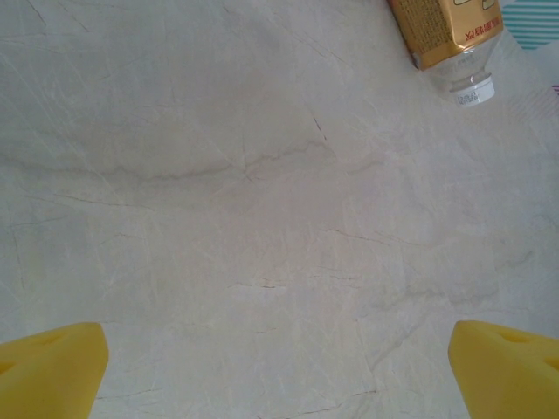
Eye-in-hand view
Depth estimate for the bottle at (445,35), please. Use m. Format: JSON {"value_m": 0.257}
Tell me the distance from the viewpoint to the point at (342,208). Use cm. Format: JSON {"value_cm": 24.7}
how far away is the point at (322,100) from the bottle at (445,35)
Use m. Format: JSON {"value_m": 0.111}
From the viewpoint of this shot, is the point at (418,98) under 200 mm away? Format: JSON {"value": false}
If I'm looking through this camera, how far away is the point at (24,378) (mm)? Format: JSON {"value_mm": 64}
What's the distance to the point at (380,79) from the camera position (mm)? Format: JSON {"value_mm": 278}
